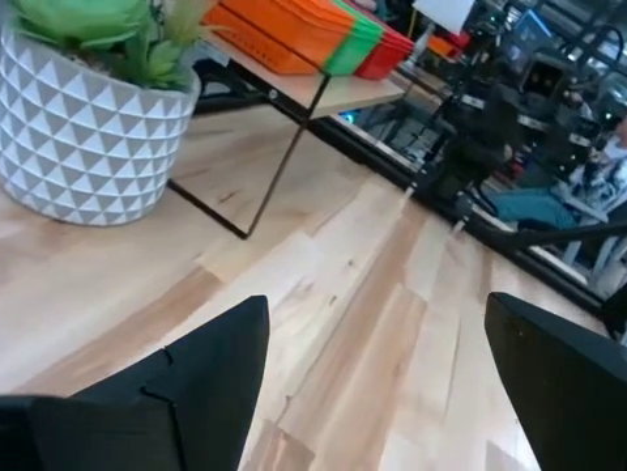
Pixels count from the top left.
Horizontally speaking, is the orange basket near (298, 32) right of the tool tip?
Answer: no
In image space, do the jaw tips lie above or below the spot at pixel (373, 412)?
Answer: above
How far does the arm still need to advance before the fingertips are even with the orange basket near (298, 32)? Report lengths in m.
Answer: about 0.311 meters
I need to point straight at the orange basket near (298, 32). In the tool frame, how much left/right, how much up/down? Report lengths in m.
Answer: 0.046 meters left / 0.100 meters up
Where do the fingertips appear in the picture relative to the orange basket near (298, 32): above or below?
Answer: below
